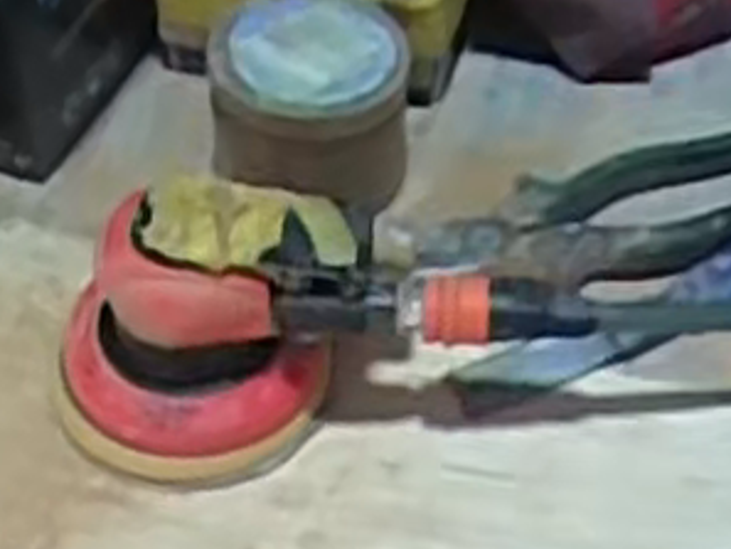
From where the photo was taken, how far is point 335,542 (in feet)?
1.99

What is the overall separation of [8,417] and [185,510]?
0.09 meters

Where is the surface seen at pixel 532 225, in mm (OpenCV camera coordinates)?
(67, -20, 674)

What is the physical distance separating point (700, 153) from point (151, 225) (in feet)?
0.80

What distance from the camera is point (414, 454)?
628 mm

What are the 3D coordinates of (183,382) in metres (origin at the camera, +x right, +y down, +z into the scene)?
(-0.068, 0.040, 0.618)

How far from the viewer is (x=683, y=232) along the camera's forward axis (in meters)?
0.68

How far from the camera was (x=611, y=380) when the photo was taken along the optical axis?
643 mm

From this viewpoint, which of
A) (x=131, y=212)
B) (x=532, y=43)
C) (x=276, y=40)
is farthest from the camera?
(x=532, y=43)

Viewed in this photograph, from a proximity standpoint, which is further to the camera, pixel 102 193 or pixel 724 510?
pixel 102 193

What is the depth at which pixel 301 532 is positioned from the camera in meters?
0.61

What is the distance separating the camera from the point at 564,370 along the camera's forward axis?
25.13 inches

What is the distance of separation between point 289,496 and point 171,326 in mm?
77

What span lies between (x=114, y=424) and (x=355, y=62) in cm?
17.1

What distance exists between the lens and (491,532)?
60.8 cm

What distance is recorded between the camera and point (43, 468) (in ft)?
2.06

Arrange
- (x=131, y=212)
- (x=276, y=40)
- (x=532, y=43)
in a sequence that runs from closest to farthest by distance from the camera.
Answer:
(x=131, y=212)
(x=276, y=40)
(x=532, y=43)

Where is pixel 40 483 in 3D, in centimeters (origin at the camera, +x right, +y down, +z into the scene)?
(-12.2, 7.9, 62.5)

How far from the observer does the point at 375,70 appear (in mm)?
657

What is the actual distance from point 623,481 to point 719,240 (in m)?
0.11

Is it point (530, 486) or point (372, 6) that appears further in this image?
point (372, 6)

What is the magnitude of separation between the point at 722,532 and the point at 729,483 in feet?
0.07

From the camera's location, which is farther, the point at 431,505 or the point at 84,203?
the point at 84,203
